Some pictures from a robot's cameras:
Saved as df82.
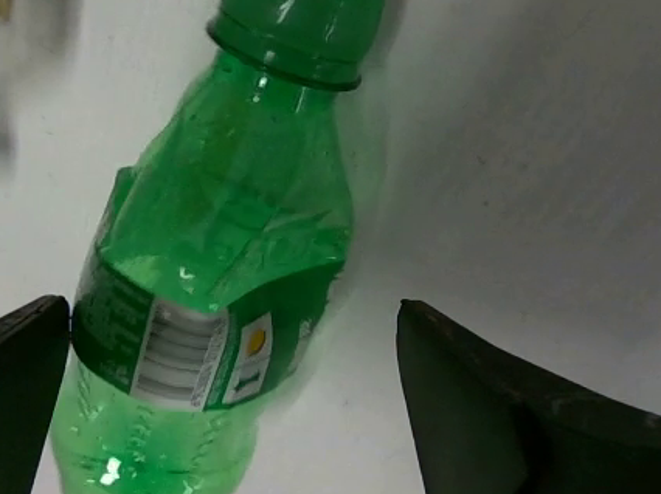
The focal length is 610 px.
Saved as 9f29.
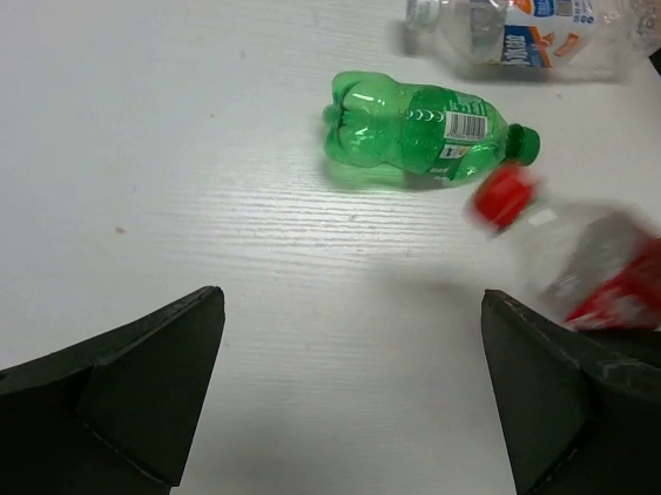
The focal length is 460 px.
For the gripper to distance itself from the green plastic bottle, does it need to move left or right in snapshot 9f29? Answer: Left.
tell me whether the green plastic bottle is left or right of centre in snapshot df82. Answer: Left.
